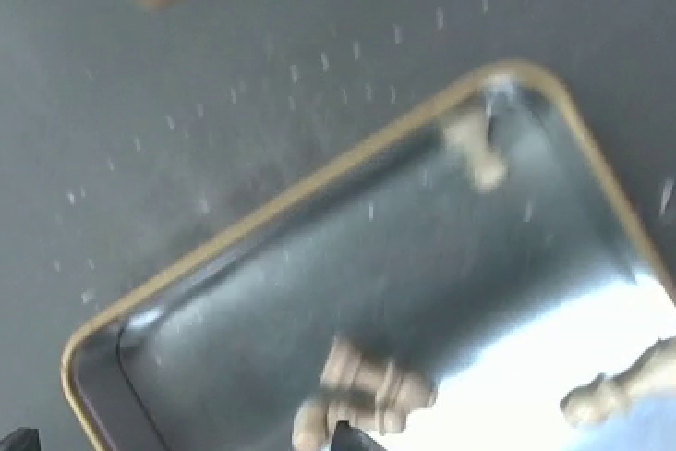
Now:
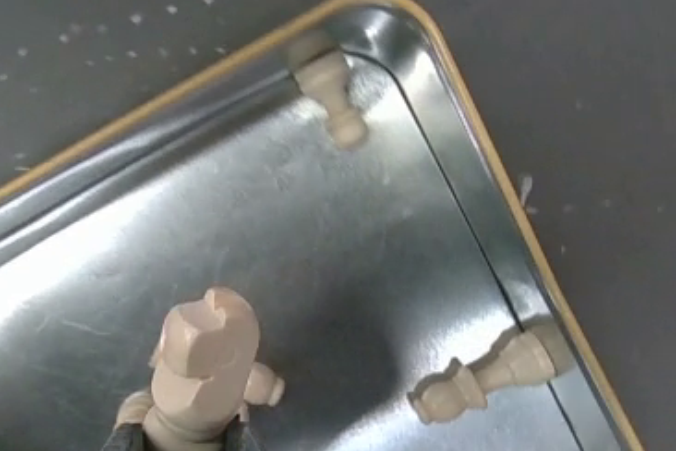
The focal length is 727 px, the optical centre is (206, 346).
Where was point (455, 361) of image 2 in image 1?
[601, 375]
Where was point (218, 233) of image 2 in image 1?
[376, 263]
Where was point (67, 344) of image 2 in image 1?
[248, 360]
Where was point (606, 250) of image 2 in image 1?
out of view
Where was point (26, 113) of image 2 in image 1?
[209, 168]
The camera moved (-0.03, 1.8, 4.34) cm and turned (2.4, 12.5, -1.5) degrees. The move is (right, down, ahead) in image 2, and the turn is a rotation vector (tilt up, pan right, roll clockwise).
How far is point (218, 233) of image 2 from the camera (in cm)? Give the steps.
In image 1: (376, 263)
Lens distortion: small
Without the rotation = (376, 263) rotated by (-2.4, -12.5, 1.5) degrees = (216, 298)
Parallax in y = 298 − 233 = 65 px
Pixels from centre = 298 − 346 = -48 px
Depth = (focal length × move down − pixels from centre × move ahead) / parallax = (727 × 1.8 − (-48) × 4.34) / 65 = (1308.6 − (-208.32)) / 65 = 1516.92 / 65 = 23.3 cm
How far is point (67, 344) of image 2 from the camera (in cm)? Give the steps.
In image 1: (248, 360)
Lens distortion: small
Without the rotation = (248, 360) rotated by (-2.4, -12.5, 1.5) degrees = (87, 390)
Parallax in y = 390 − 344 = 46 px
Pixels from centre = 390 − 346 = 44 px
Depth = (focal length × move down − pixels from centre × move ahead) / parallax = (727 × 1.8 − 44 × 4.34) / 46 = (1308.6 − 190.96) / 46 = 1117.64 / 46 = 24.3 cm
